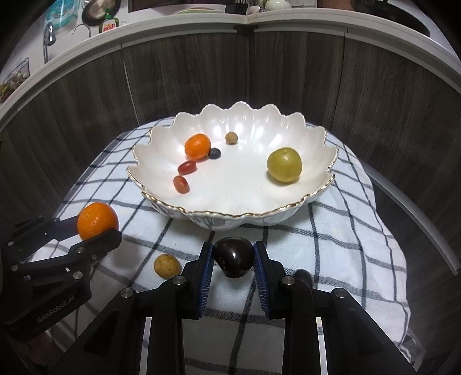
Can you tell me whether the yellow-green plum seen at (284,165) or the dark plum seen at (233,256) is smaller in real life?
dark plum

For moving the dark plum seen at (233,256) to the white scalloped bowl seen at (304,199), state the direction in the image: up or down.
up

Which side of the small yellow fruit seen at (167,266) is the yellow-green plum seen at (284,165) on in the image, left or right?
right

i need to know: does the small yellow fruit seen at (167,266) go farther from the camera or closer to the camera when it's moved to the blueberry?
farther

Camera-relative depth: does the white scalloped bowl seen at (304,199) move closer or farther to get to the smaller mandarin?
farther

